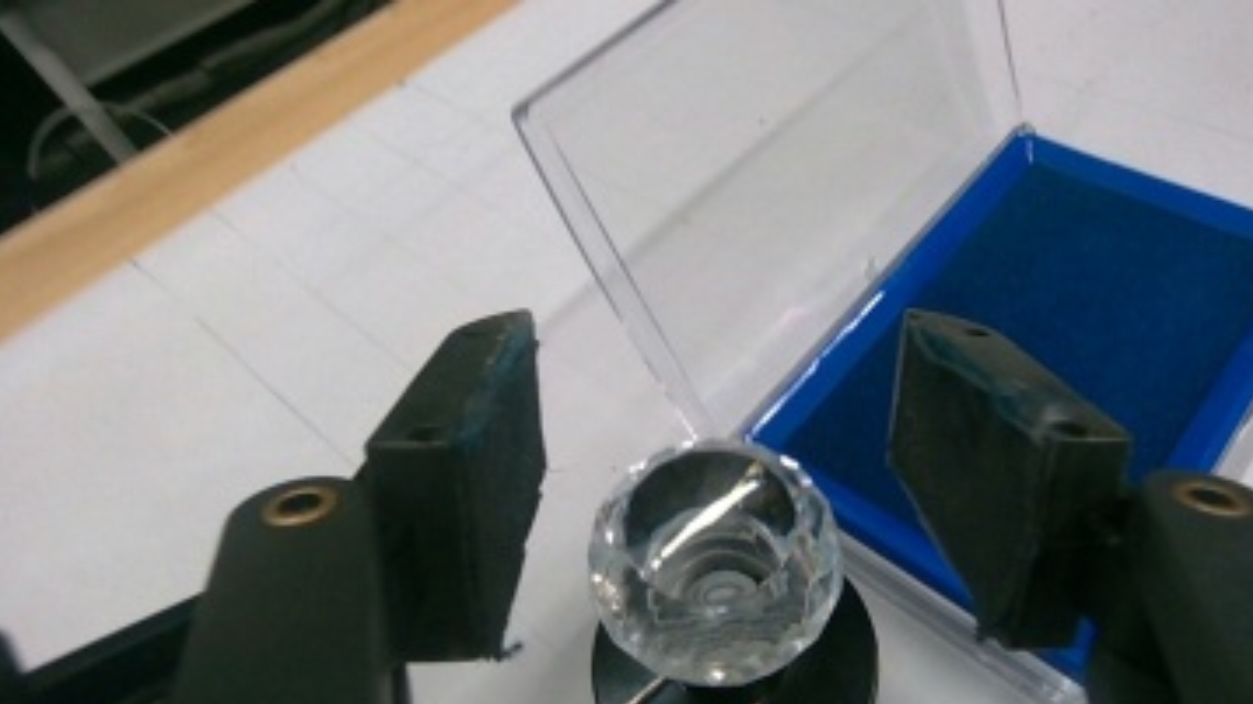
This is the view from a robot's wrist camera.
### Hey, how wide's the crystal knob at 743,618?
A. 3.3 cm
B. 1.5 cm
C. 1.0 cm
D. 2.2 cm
A

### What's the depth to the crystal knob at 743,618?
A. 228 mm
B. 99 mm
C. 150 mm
B

